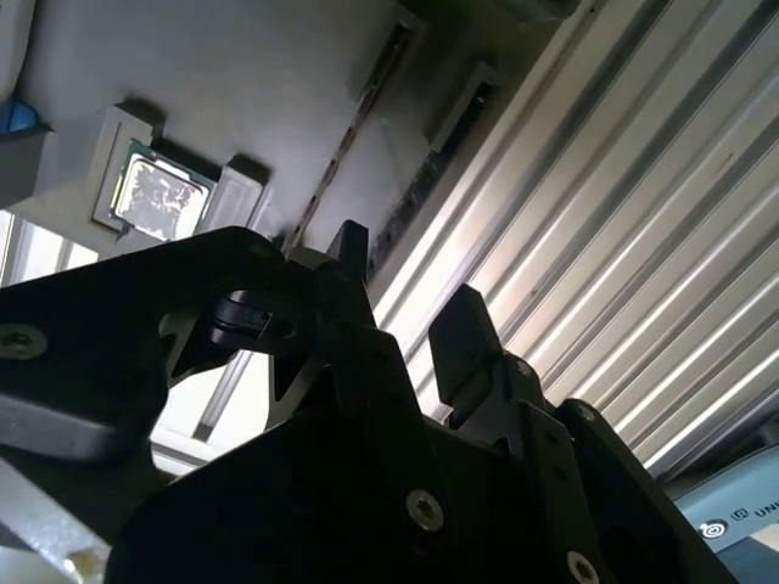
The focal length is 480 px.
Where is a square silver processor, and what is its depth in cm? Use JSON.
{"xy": [158, 200], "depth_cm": 20.0}
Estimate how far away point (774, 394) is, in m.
0.281
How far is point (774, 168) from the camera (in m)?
0.216
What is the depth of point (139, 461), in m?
0.066
